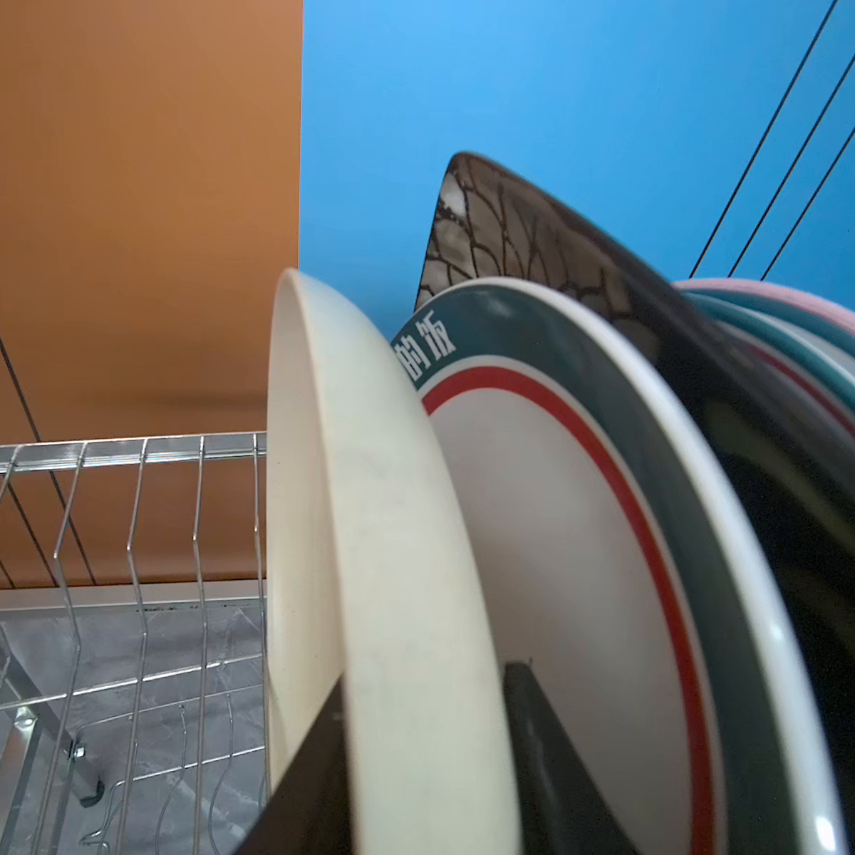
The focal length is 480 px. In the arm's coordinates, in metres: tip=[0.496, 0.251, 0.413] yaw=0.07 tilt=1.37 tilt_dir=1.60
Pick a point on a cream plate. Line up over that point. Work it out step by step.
Cream plate: pixel (381, 517)
Going straight down, the gripper lands at: (430, 688)
Offset right in the image ≈ -0.015 m
Offset up in the image ≈ 0.006 m
Image right, in the arm's axes = (cos(yaw), sin(yaw)) = (cos(0.07), sin(0.07)) = (0.998, 0.070)
Image up, in the arm's axes = (-sin(yaw), cos(yaw)) = (-0.070, 0.998)
Move = offset right * image right + offset up * image up = -0.015 * (0.998, 0.070) + 0.006 * (-0.070, 0.998) = (-0.015, 0.005) m
Target = tip + move = (0.496, 0.251) + (-0.015, 0.005) = (0.481, 0.256) m
Length of the move = sqrt((-0.015)^2 + 0.005^2) = 0.016 m
Lined up to begin with (within 0.02 m)? 0.016 < 0.02, so yes
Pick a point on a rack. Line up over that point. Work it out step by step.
Rack: pixel (204, 444)
Going straight down, the gripper lands at: (430, 688)
Offset right in the image ≈ -0.095 m
Offset up in the image ≈ 0.126 m
Image right, in the arm's axes = (cos(yaw), sin(yaw)) = (cos(0.07), sin(0.07)) = (0.998, 0.070)
Image up, in the arm's axes = (-sin(yaw), cos(yaw)) = (-0.070, 0.998)
Move = offset right * image right + offset up * image up = -0.095 * (0.998, 0.070) + 0.126 * (-0.070, 0.998) = (-0.104, 0.119) m
Target = tip + move = (0.496, 0.251) + (-0.104, 0.119) = (0.392, 0.370) m
Length of the move = sqrt((-0.104)^2 + 0.119^2) = 0.158 m
Lined up to begin with (within 0.02 m)? 0.158 >= 0.02, so no
